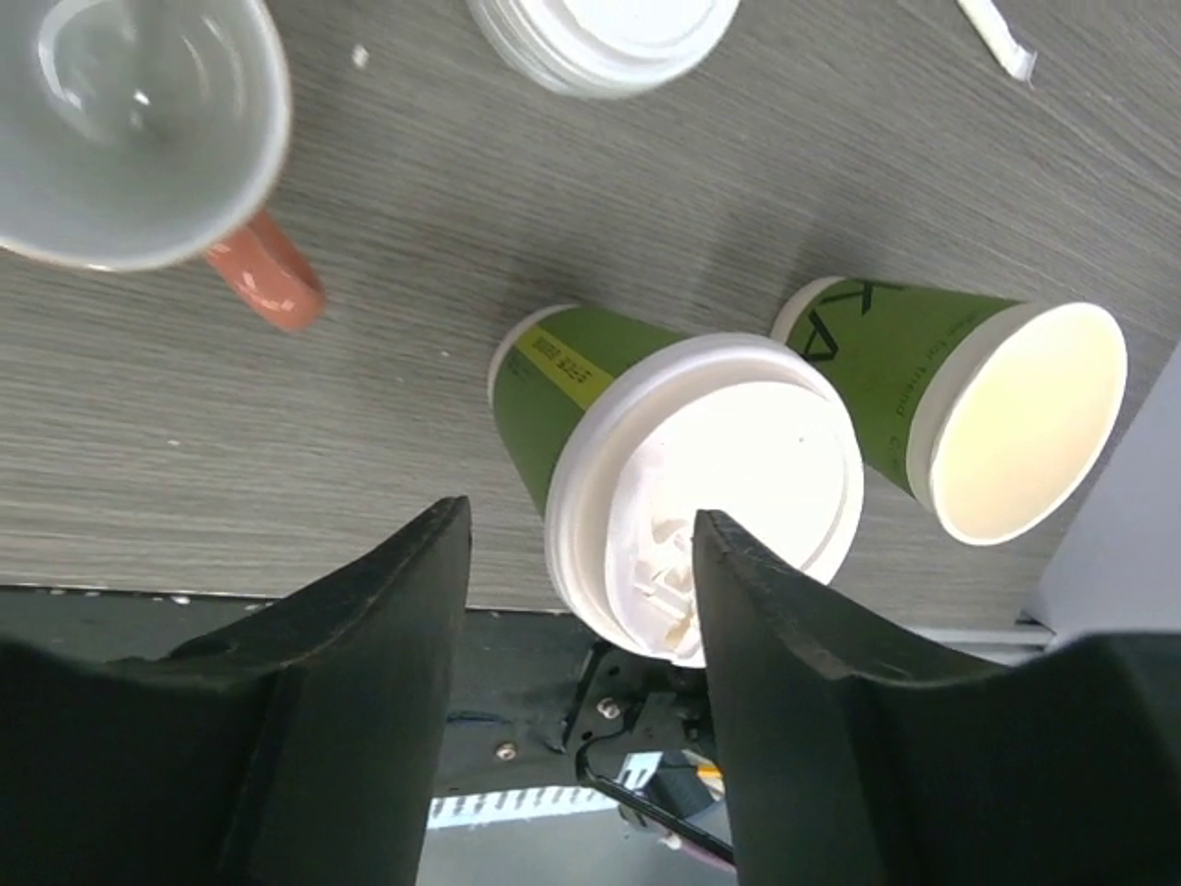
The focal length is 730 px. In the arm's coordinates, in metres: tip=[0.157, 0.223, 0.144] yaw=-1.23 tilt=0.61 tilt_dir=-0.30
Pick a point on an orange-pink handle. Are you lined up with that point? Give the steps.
Orange-pink handle: at (261, 263)
Where the gripper would land if lowered straight down: (446, 359)
Offset right in the picture ≈ -0.054 m
Offset up in the picture ≈ 0.049 m
Picture right, in the arm's axes = (cos(yaw), sin(yaw)) = (cos(-1.23), sin(-1.23)) = (0.334, -0.942)
Picture up, in the arm's axes = (-sin(yaw), cos(yaw)) = (0.942, 0.334)
Move = offset right × picture right + offset up × picture up = -0.054 × (0.334, -0.942) + 0.049 × (0.942, 0.334) = (0.028, 0.067) m
New position = tip + move = (0.157, 0.223) + (0.028, 0.067) = (0.185, 0.290) m
Distance to move = √(0.028² + 0.067²) = 0.073 m
Lined up (within 0.02 m)? 0.073 ≥ 0.02, so no
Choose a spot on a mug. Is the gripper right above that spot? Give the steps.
Mug: at (144, 109)
Where the gripper would land if lowered straight down: (446, 359)
Offset right in the picture ≈ -0.079 m
Offset up in the picture ≈ 0.082 m
Picture right, in the arm's axes = (cos(yaw), sin(yaw)) = (cos(-1.23), sin(-1.23)) = (0.334, -0.942)
Picture up, in the arm's axes = (-sin(yaw), cos(yaw)) = (0.942, 0.334)
Move = offset right × picture right + offset up × picture up = -0.079 × (0.334, -0.942) + 0.082 × (0.942, 0.334) = (0.051, 0.102) m
New position = tip + move = (0.157, 0.223) + (0.051, 0.102) = (0.208, 0.325) m
Distance to move = √(0.051² + 0.102²) = 0.114 m
Lined up (within 0.02 m)? 0.114 ≥ 0.02, so no
